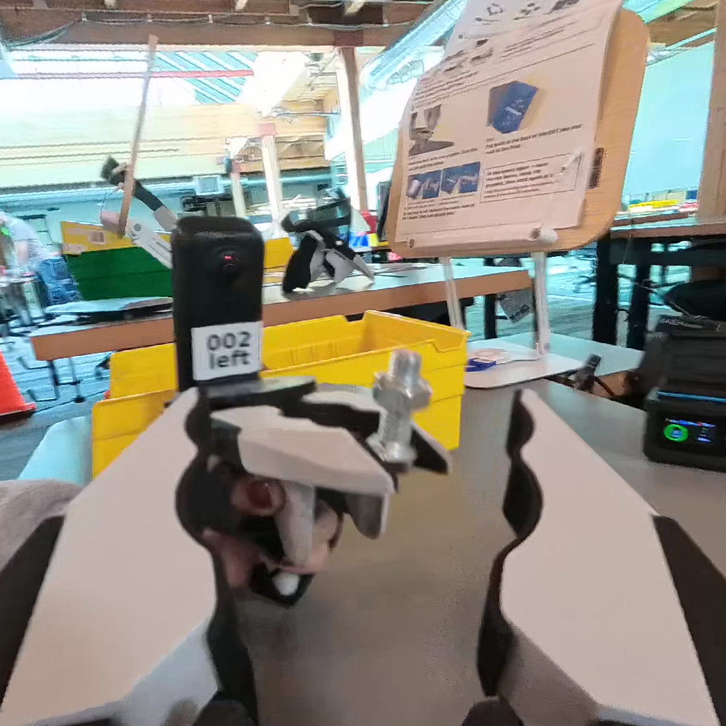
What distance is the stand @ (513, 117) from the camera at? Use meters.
0.659 m
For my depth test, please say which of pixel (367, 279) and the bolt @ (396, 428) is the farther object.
Pixel (367, 279)
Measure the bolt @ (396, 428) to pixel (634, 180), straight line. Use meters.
5.091 m
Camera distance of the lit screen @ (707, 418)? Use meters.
0.367 m
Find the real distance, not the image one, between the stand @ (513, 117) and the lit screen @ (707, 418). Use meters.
0.442 m
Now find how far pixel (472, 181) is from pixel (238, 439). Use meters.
0.604 m
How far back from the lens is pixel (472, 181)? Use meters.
0.701 m
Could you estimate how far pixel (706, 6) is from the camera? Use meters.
4.776 m
